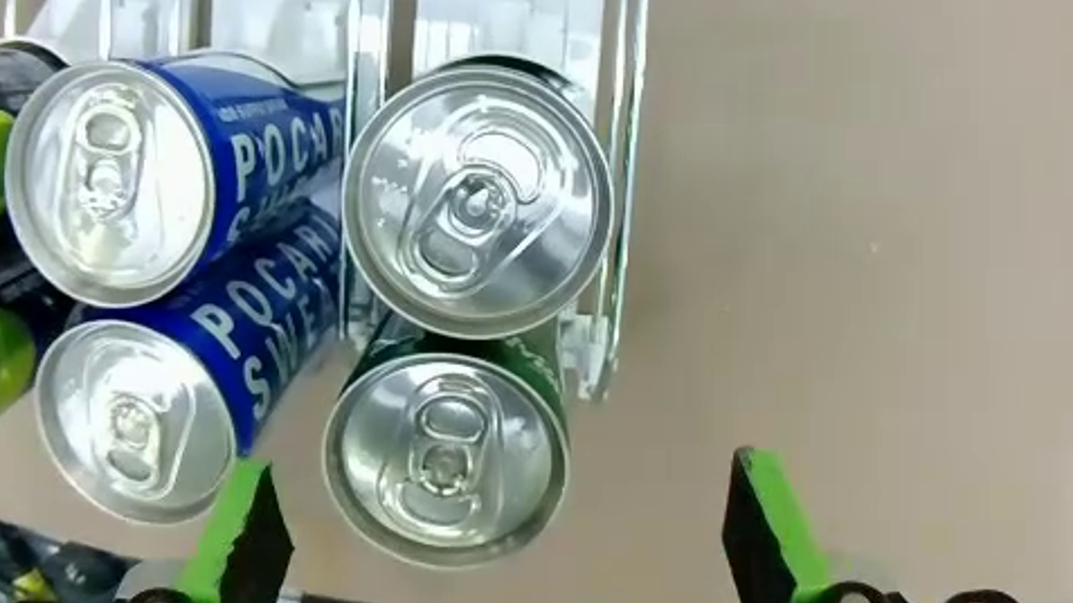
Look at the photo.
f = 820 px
[request] If this photo were mirrored left-to-right, would the silver-topped can near (480,183) then appear to the left of the blue can near (149,167)?
[reply] yes
[request] Would rotating the camera to the right push the blue can near (149,167) further from the centre of view?
[reply] yes
